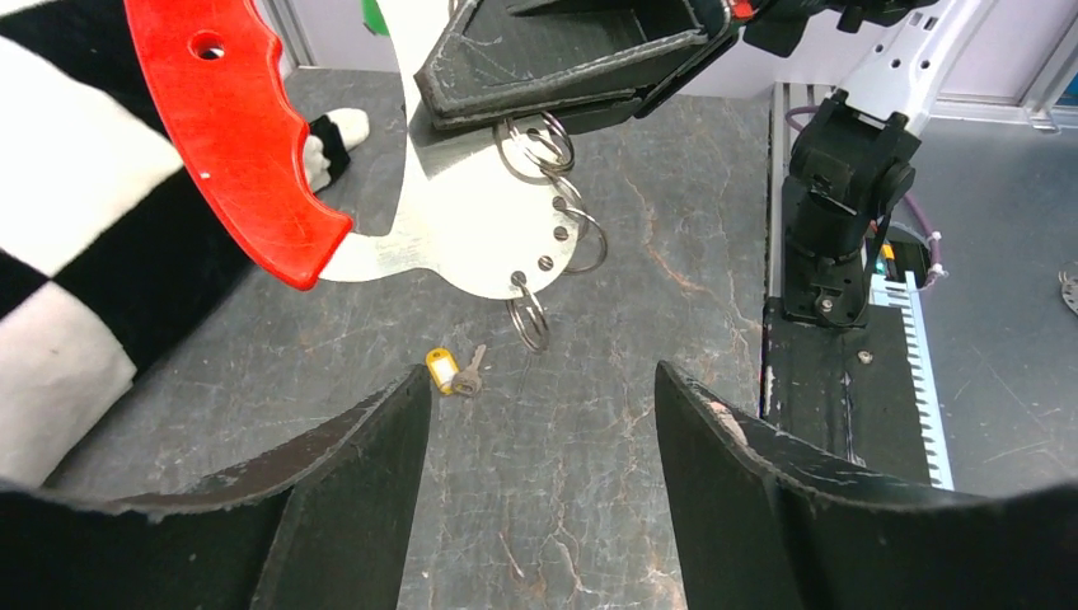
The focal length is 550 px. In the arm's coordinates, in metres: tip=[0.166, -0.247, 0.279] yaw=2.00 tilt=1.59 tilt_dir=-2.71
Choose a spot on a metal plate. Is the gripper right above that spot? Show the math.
Metal plate: at (477, 221)
Spot straight below the gripper: (583, 604)
Gap right in the image: about -0.012 m
Gap up in the image: about 0.023 m
Image right, in the arm's axes = (cos(yaw), sin(yaw)) = (cos(2.00), sin(2.00)) = (-0.416, 0.909)
Image up, in the arm's axes = (-sin(yaw), cos(yaw)) = (-0.909, -0.416)
Move = gap right * image right + gap up * image up = -0.012 * (-0.416, 0.909) + 0.023 * (-0.909, -0.416) = (-0.016, -0.020) m
New position = tip + move = (0.166, -0.247) + (-0.016, -0.020) = (0.150, -0.267) m
Length of the move = sqrt((-0.016)^2 + (-0.020)^2) = 0.026 m
Lined up (within 0.02 m)? 0.026 >= 0.02, so no
